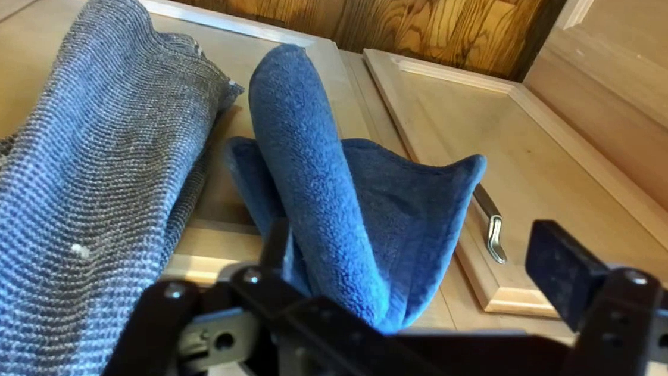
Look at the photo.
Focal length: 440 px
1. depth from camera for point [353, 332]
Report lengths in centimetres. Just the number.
8.7
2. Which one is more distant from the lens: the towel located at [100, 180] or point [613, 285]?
towel located at [100, 180]
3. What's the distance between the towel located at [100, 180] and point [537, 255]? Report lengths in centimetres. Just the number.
21.5
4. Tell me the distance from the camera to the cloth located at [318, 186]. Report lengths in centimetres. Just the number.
23.6
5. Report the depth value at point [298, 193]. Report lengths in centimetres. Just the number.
23.6
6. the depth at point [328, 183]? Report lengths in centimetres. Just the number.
23.8
